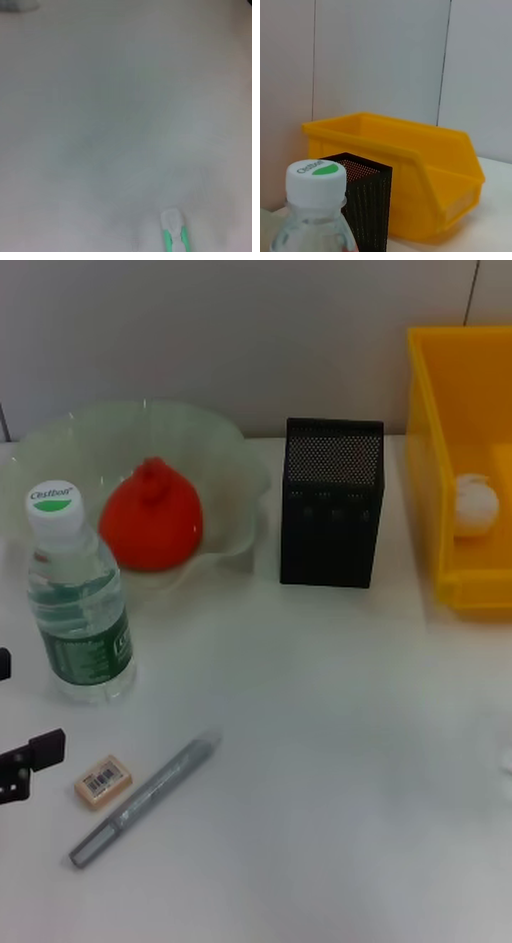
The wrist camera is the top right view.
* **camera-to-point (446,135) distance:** 61 centimeters
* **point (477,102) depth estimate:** 92 centimeters
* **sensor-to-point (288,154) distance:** 60 centimeters
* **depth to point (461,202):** 54 centimeters
